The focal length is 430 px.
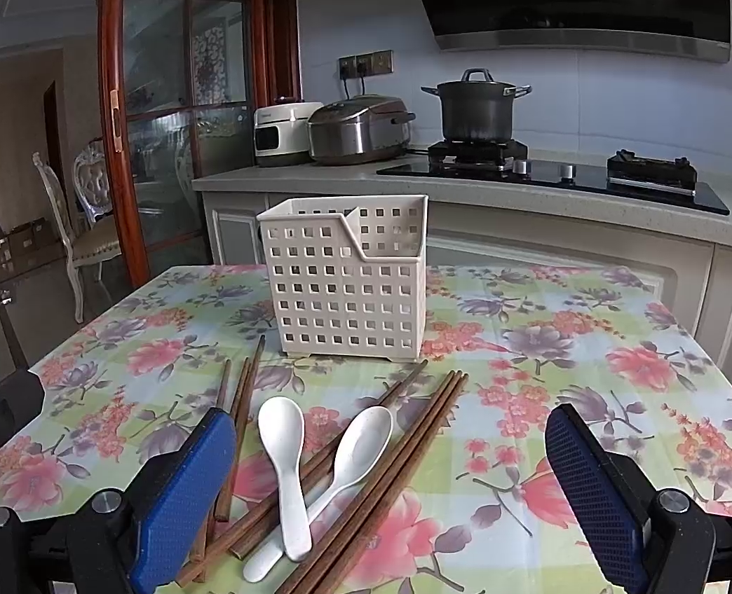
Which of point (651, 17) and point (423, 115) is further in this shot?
point (423, 115)

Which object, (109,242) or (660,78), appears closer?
(660,78)

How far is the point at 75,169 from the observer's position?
2811 mm

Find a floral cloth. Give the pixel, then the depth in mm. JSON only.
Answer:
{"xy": [599, 398], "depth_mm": 336}

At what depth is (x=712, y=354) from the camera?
2.051ft

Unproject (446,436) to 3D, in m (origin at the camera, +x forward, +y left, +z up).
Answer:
(0.319, -0.062, -0.108)

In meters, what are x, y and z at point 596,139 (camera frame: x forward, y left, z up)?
(1.120, -0.694, 0.485)

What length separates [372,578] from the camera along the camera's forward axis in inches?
8.24

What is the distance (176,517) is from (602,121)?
138.1 centimetres

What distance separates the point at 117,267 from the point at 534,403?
3590mm

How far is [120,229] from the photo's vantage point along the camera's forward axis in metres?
1.376

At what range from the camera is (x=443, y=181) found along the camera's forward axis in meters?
0.886

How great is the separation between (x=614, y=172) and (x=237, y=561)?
984 mm

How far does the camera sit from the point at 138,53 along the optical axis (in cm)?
126.0

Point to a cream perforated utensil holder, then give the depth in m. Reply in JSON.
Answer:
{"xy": [348, 279], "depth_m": 0.394}

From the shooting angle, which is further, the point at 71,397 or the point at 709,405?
the point at 71,397

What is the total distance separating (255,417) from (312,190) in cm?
82.4

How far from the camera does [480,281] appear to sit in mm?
607

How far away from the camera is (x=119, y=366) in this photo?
1.455ft
